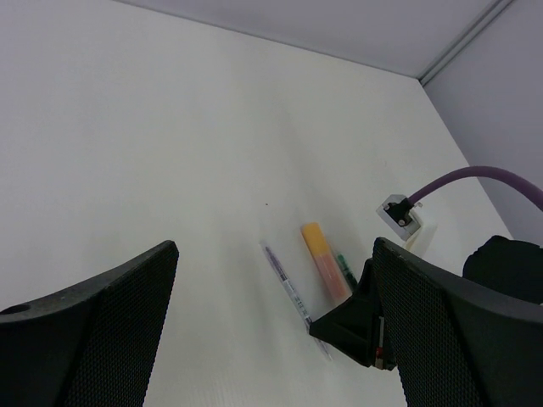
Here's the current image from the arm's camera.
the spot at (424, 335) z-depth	9.6 centimetres.
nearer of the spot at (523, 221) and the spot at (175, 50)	The spot at (175, 50).
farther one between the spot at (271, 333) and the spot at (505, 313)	The spot at (271, 333).
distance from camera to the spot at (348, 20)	68.3 centimetres.
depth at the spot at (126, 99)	41.7 centimetres.
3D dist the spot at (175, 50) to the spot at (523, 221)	77.9 centimetres.
